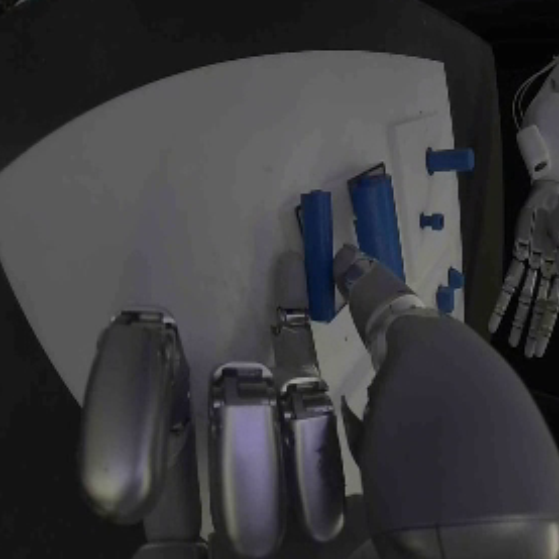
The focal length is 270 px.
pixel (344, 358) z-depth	0.186 meters
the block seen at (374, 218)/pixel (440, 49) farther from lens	pixel (440, 49)
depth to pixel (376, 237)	0.156 meters
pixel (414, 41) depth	0.226 meters
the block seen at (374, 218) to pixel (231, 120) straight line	0.089 meters
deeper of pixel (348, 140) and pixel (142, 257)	pixel (348, 140)
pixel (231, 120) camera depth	0.132 meters
